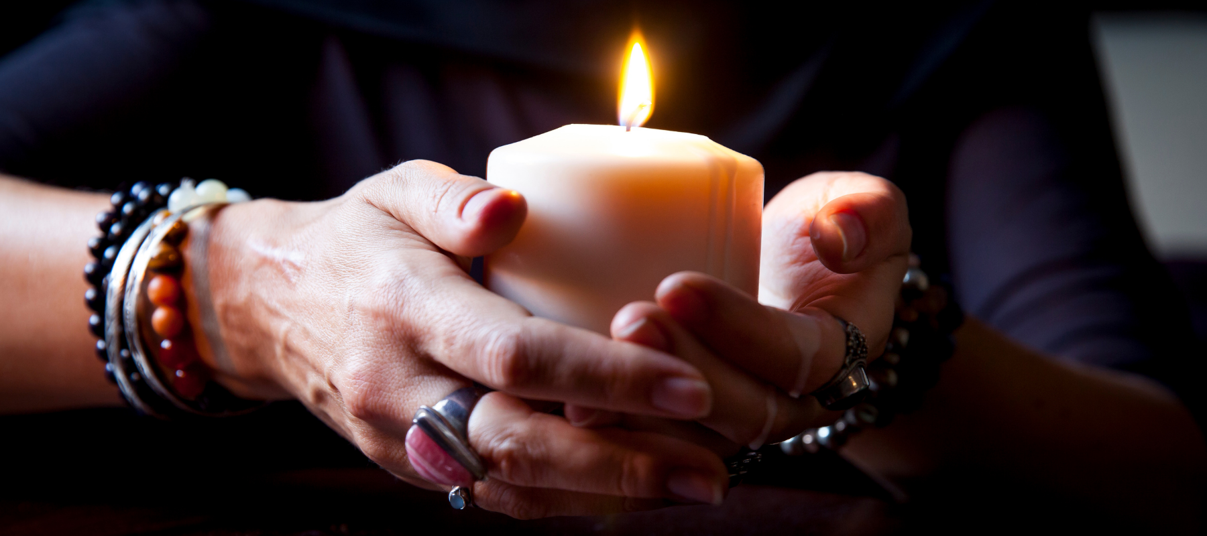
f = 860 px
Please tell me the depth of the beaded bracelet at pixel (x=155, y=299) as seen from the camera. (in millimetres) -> 257 mm
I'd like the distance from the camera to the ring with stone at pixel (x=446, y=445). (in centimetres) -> 19.4 cm
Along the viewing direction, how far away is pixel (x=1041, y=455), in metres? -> 0.379 m
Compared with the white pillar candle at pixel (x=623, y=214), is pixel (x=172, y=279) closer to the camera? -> no
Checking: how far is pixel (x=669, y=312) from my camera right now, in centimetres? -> 18.7 cm
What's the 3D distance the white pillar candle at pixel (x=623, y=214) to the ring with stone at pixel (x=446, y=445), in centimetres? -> 6.6 cm
